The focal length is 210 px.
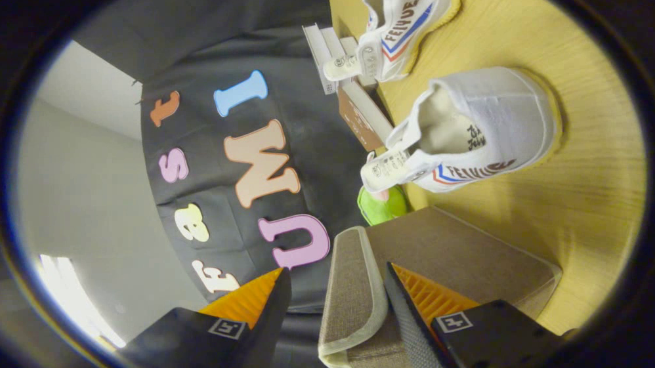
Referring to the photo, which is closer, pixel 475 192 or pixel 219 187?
pixel 475 192

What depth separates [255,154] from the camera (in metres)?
0.964

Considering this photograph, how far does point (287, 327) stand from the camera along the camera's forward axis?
89.7 cm

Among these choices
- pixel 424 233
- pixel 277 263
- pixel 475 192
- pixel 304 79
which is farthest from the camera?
pixel 277 263

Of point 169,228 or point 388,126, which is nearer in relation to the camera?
point 388,126

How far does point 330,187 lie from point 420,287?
2.807 ft

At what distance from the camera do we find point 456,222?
25.1cm

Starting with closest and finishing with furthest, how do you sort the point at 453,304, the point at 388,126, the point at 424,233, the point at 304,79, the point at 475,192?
the point at 453,304, the point at 475,192, the point at 424,233, the point at 388,126, the point at 304,79

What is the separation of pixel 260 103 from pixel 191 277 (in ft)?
4.291

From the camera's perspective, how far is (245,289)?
10.6 cm

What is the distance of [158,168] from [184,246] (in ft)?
1.875

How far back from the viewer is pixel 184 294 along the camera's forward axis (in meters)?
1.178

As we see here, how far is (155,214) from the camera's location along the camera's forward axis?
44.43 inches

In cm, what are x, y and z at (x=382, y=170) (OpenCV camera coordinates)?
(6.4, -1.8, 24.4)

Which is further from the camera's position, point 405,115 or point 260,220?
point 260,220

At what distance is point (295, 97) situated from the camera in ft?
2.958

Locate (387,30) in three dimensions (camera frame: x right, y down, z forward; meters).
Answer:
(0.053, -0.163, 0.143)

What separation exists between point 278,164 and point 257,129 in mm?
221

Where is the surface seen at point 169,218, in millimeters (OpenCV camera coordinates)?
(-985, 235, 1052)

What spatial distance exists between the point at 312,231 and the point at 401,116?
0.759 meters

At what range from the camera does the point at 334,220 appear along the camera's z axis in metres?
0.970

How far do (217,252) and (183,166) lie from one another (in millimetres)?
578

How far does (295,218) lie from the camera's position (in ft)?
3.224
